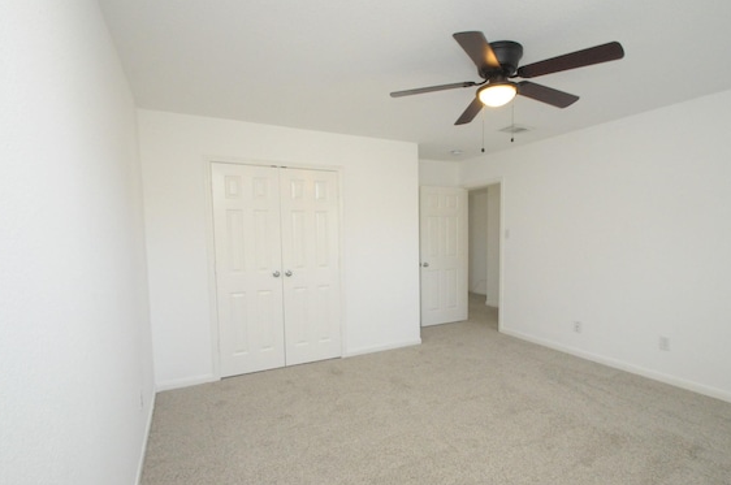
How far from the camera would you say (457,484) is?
1.89 meters

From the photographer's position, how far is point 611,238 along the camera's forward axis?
3477mm

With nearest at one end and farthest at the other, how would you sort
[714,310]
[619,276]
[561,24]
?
[561,24], [714,310], [619,276]

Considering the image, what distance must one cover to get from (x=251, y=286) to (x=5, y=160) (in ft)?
9.59

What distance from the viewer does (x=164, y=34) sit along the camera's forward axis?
78.8 inches

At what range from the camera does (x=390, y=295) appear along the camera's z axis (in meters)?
4.22

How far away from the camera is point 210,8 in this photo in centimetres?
177

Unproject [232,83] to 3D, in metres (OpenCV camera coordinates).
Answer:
(-0.95, -1.13, 2.61)

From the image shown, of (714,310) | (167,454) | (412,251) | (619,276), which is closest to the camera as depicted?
(167,454)

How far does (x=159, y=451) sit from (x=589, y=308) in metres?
4.05

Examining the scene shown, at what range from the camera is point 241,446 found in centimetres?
233

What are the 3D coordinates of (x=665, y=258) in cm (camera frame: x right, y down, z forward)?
(273, 14, 307)

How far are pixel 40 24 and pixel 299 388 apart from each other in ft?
9.54

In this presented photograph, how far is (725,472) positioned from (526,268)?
2707 millimetres

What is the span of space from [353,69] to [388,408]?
2510mm

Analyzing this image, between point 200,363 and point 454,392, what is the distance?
2.35 meters

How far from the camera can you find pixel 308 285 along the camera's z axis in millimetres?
3800

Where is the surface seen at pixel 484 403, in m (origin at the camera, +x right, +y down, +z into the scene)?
(0.97, 1.31, 2.77)

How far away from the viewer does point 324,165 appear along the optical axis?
380cm

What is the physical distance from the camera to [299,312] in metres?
3.76

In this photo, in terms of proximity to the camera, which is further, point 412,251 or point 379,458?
point 412,251

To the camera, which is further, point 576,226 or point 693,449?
point 576,226

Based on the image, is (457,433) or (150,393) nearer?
(457,433)
